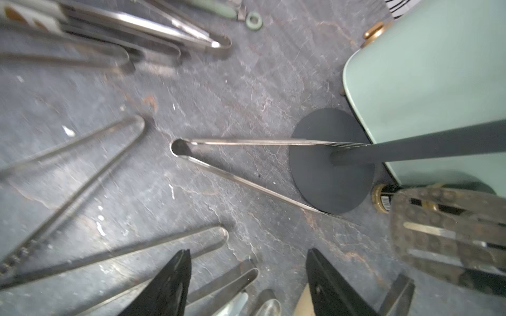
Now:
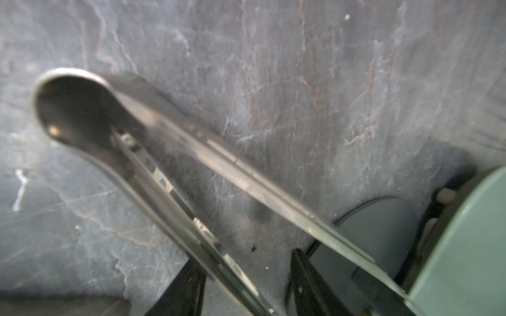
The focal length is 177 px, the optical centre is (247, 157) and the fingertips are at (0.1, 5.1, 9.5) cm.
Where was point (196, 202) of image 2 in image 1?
[221, 168]
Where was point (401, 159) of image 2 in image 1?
[297, 96]
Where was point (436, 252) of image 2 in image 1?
[360, 115]
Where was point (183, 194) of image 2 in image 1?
[215, 167]
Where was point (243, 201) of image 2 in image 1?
[238, 158]
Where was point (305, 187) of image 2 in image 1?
[260, 137]
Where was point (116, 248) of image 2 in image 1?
[206, 200]
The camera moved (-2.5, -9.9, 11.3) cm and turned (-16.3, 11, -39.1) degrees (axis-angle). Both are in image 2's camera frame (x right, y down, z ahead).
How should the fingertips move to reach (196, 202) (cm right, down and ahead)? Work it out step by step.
Match in image 1: (221, 168)
Lens distortion: small
Without the rotation = (221, 168) rotated by (16.3, -11, 39.1) degrees = (202, 87)
Disparity in y = 87 - 202 = -115 px
Pixels from centre = 87 - 157 = -70 px
Depth = (focal length * move down - pixels from centre * move ahead) / disparity = (177 * (-9.9) - (-70) * 11.3) / (-115) = (-1752.3 - (-791)) / (-115) = -961.3 / (-115) = 8.4 cm
Right of the camera = (x - centre x) * depth / focal length = (196 - 247) * 8.4 / 177 = -2.4 cm
Down from the camera = (y - centre y) * depth / focal length = (202 - 157) * 8.4 / 177 = 2.1 cm
From the fingertips = (right, down, depth) - fingertips = (-2.4, 2.1, 8.4) - (0.1, 5.1, 9.5) = (-2.5, -3.0, -1.1) cm
Would closing now pinch that exact spot? no
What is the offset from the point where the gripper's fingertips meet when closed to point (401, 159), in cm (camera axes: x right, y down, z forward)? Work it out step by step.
Match in image 1: (297, 96)
Lens distortion: small
Without the rotation = (297, 96) rotated by (16.3, -11, 39.1) degrees = (313, 81)
Disparity in x = 313 - 401 = -88 px
Pixels from centre = 313 - 247 = 66 px
Depth = (focal length * move right - pixels from centre * move ahead) / disparity = (177 * (-2.5) - 66 * 11.3) / (-88) = (-442.5 - 745.8) / (-88) = -1188.3 / (-88) = 13.5 cm
Right of the camera = (x - centre x) * depth / focal length = (401 - 247) * 13.5 / 177 = 11.7 cm
Down from the camera = (y - centre y) * depth / focal length = (159 - 157) * 13.5 / 177 = 0.2 cm
From the fingertips = (right, down, depth) - fingertips = (11.7, 0.2, 13.5) - (0.1, 5.1, 9.5) = (11.6, -4.9, 4.0) cm
Would closing now pinch that exact spot? no
